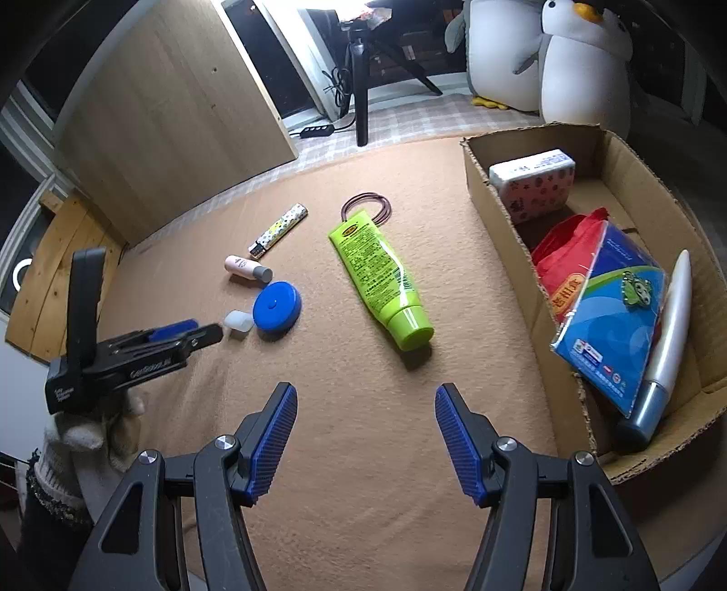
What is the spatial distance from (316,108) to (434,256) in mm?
424

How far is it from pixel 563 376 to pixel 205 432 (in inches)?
11.96

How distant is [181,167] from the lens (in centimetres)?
38.7

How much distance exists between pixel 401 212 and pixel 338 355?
0.15 m

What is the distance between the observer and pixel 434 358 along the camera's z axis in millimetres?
195

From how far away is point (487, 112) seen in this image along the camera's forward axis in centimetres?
30.1

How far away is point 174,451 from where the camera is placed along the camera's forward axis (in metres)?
0.24

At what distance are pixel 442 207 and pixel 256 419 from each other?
0.787ft

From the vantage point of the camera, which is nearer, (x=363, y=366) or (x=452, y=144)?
(x=363, y=366)

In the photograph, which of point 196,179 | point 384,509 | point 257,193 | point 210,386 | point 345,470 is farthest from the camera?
point 196,179

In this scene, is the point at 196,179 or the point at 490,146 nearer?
the point at 490,146

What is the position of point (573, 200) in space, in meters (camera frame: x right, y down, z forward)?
(0.198, -0.109, 0.195)

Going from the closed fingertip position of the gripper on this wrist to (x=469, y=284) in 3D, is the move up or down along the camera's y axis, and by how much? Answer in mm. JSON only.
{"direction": "up", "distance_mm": 61}

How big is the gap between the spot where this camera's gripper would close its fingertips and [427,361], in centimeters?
8.0

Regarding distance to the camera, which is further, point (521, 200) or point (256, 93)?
point (256, 93)

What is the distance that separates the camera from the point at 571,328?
0.351 ft

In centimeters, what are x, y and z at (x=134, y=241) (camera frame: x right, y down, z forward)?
(-60.9, -19.5, 53.7)

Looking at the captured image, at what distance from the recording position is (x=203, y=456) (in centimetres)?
6.3

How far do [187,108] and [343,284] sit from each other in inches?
16.17

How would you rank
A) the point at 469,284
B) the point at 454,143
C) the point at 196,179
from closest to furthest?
the point at 469,284, the point at 454,143, the point at 196,179

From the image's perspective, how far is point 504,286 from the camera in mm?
197

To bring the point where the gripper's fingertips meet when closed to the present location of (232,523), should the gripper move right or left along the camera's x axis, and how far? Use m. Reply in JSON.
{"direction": "left", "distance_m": 0.030}

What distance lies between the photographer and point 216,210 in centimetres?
40.9

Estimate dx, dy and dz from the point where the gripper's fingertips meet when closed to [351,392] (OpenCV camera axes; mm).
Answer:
(-11, 21, 76)

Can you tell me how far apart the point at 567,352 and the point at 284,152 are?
44.5 centimetres

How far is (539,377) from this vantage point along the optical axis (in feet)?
0.53

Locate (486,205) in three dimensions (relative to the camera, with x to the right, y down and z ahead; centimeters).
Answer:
(9.3, -8.4, 19.0)
